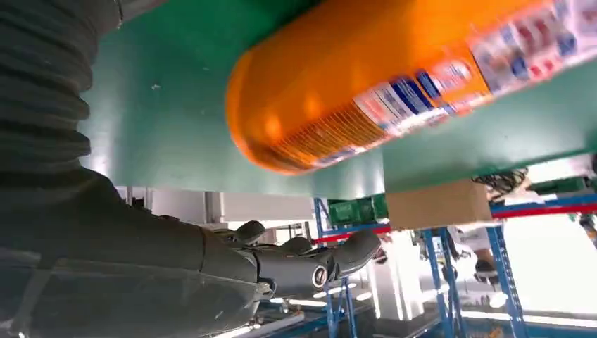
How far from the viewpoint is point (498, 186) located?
74.5 centimetres

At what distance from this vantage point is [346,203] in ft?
9.604

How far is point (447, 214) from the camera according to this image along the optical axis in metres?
0.765

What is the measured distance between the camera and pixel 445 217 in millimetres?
766

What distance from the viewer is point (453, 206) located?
759 millimetres
